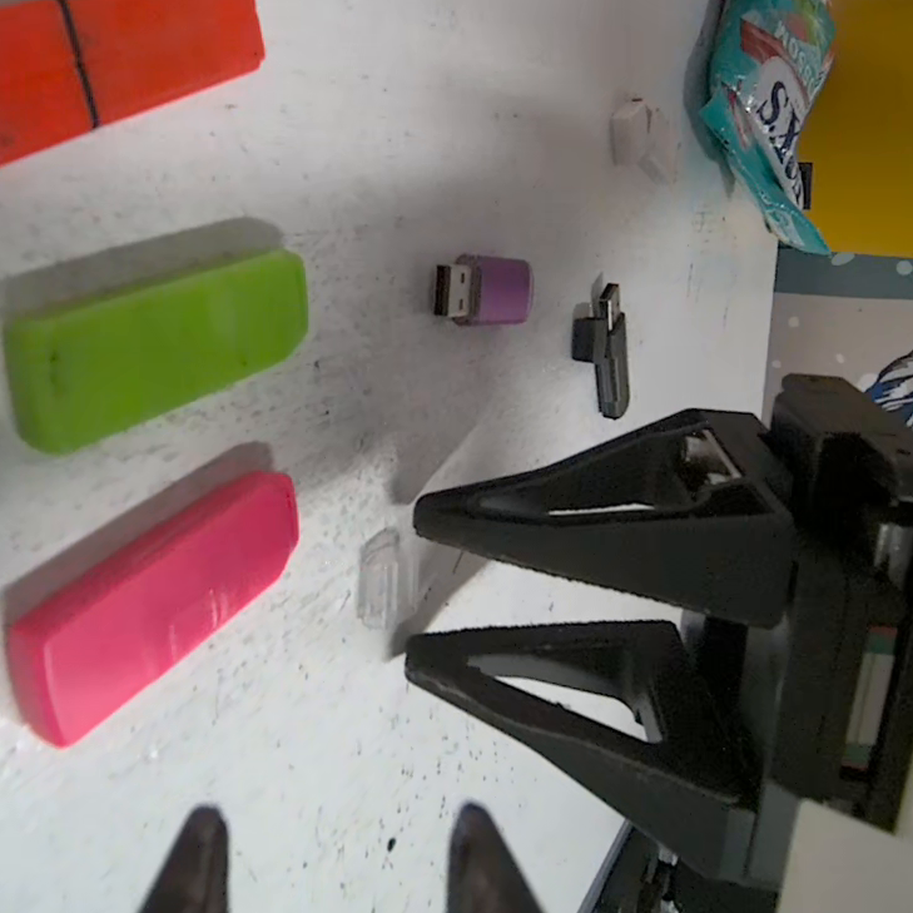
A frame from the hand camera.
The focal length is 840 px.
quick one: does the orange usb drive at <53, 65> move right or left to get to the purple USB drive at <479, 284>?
right
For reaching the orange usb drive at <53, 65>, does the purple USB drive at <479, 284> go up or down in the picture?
up
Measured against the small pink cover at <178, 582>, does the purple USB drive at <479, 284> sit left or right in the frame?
right
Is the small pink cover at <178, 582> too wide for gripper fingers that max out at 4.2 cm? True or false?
False
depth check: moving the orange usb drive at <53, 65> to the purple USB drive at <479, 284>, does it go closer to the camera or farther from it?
farther
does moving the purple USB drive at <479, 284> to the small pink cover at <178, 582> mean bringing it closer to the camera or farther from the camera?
closer
